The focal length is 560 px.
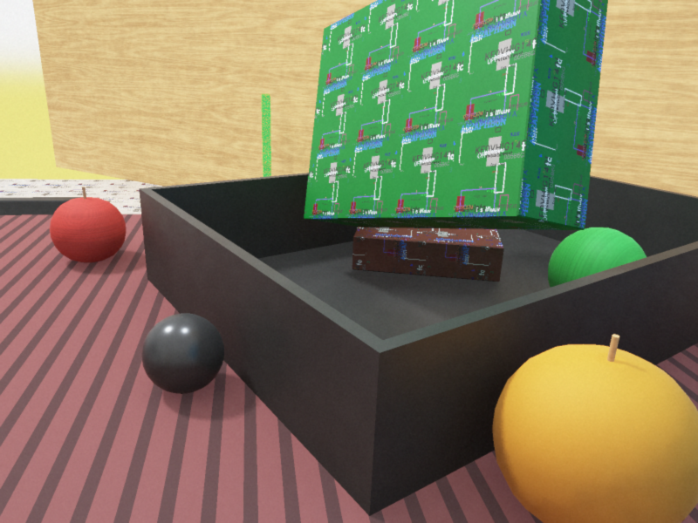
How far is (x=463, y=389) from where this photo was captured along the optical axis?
23.8cm

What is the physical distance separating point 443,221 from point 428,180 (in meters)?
0.033

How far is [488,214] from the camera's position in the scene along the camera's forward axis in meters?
0.302

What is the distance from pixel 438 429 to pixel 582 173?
17.3cm

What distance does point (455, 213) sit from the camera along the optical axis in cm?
32.2

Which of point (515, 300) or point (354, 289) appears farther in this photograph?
point (354, 289)

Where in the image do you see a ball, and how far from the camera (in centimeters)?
(182, 353), 28.1 centimeters

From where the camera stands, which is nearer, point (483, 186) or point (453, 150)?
point (483, 186)

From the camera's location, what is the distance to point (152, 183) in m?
4.528

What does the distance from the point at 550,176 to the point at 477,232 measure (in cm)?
19.8

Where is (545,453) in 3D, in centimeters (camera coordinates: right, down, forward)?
(6.9, 6.7, 19.5)

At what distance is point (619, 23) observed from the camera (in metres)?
2.707

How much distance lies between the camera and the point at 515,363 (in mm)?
255

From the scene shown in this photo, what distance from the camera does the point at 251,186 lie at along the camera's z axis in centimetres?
47.6

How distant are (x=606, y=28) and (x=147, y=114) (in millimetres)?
3251

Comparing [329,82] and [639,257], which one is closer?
[639,257]

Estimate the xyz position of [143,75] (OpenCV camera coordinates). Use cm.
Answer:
(-156.4, -141.8, 424.2)

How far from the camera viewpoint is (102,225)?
461 millimetres
